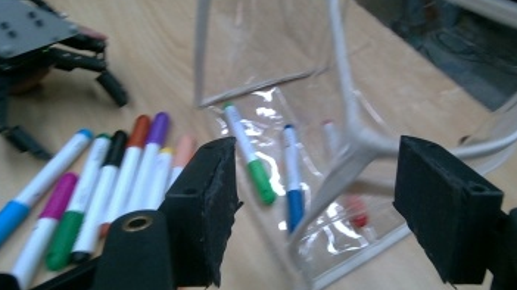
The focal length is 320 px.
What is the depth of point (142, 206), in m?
0.285
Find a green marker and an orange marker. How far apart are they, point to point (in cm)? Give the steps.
Green marker: at (64, 240), depth ≈ 25.5 cm
Orange marker: at (137, 139), depth ≈ 32.6 cm
Difference across the image ≈ 8.5 cm
Depth difference = 32.6 − 25.5 = 7.1 cm
Total distance = √(difference across the image² + depth difference²) = √(8.5² + 7.1²) = 11.1 cm
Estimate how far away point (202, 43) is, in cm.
29.4
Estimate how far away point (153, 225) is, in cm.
6.5
